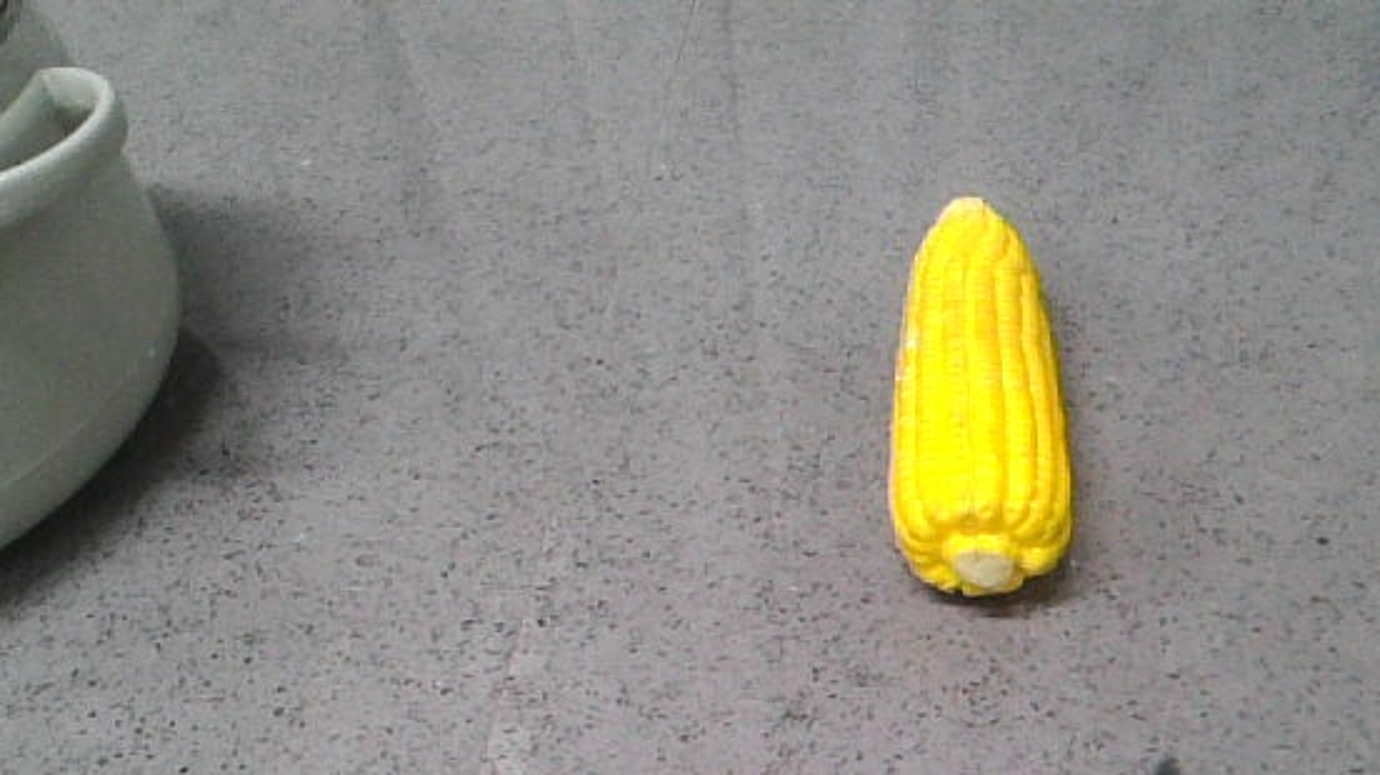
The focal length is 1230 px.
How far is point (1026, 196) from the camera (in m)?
0.508
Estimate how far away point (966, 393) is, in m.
0.359
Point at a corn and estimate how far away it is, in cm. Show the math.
Location: (978, 463)
Edge pixels: (896, 396), (1058, 396)
Apparent size = 1058 - 896 = 162 px
True size ~ 4.8 cm
Distance = focal length * true size / apparent size = 1230 * 4.8 / 162 = 36.4 cm
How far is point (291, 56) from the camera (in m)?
0.625
